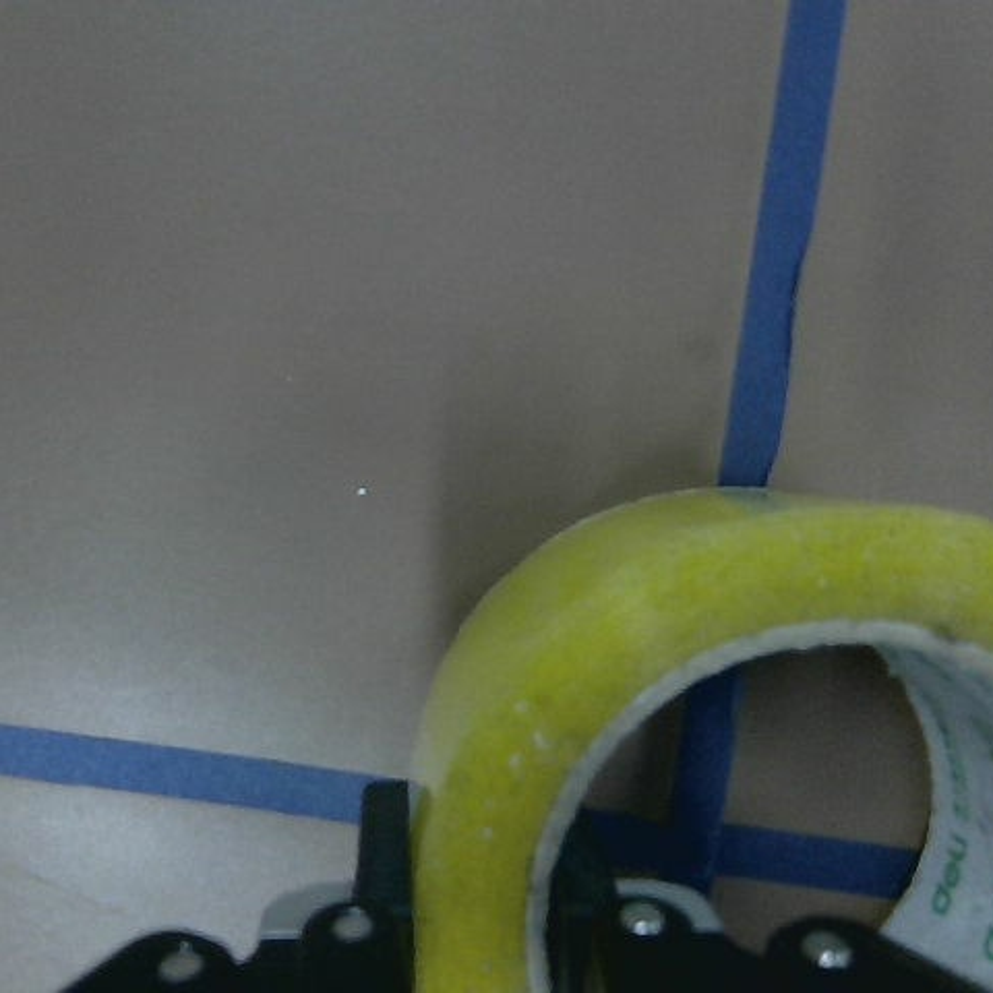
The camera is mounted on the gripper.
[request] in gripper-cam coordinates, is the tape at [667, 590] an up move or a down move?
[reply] Up.
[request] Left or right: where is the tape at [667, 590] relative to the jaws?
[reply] Right.
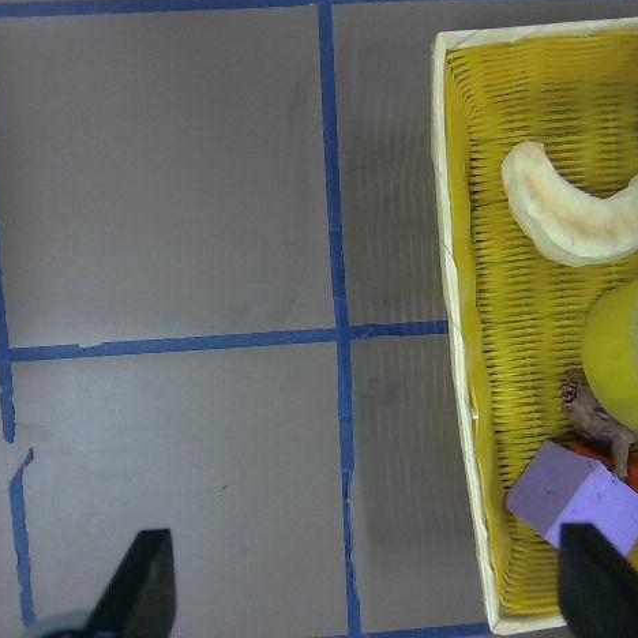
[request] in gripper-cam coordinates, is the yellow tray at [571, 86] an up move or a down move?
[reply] Up.
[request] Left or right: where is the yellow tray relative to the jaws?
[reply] Right.
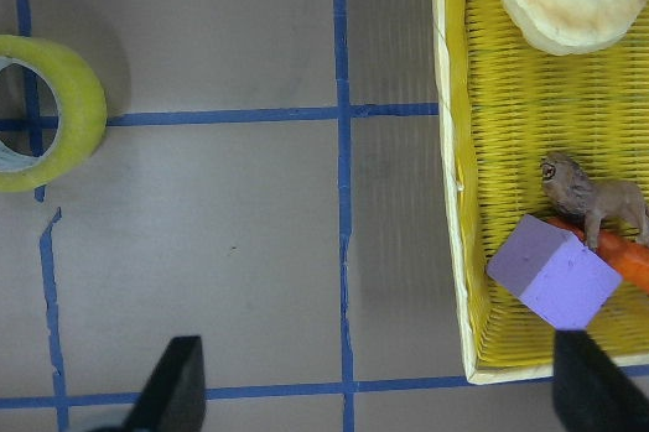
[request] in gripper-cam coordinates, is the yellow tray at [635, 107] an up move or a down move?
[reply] Up.
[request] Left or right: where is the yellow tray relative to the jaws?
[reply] Right.
